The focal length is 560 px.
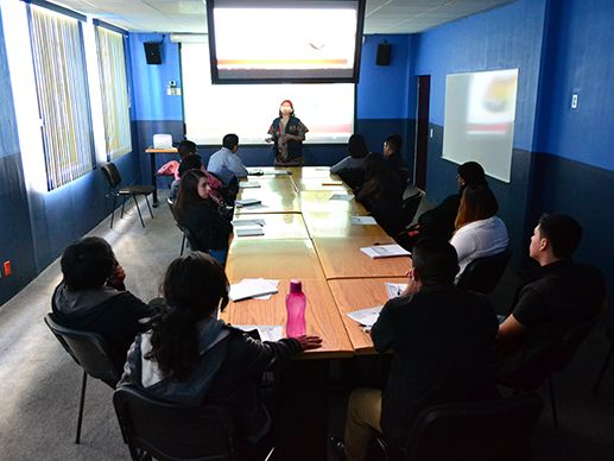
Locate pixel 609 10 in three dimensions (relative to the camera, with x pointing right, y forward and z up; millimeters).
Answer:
(2301, 4248, 1674)

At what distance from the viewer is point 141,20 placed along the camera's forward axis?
302 inches

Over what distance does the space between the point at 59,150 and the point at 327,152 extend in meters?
5.03

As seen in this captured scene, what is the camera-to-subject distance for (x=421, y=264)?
2027 millimetres

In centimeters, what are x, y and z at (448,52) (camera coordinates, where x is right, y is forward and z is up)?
(202, 802, 253)

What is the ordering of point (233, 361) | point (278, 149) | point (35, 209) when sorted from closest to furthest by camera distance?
point (233, 361), point (35, 209), point (278, 149)

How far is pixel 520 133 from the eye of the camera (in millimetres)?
5657

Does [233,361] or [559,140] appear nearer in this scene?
[233,361]

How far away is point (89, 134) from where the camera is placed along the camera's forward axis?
728 cm

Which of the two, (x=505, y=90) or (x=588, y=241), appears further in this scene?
(x=505, y=90)

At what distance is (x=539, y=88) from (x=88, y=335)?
15.0ft

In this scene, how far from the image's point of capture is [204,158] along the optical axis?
1006 centimetres

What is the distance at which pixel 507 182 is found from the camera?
6024 millimetres

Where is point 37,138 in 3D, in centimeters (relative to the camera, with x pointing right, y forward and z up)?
(-266, 564, 91)

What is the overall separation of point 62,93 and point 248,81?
249cm

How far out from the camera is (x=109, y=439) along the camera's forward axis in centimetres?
292

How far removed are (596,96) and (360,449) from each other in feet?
11.5

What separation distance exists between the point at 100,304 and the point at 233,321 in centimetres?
58

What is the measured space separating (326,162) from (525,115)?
16.4ft

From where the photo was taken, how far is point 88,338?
230 cm

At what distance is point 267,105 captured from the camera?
32.3ft

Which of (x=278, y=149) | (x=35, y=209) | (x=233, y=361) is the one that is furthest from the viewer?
(x=278, y=149)

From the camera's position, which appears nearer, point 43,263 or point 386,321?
point 386,321
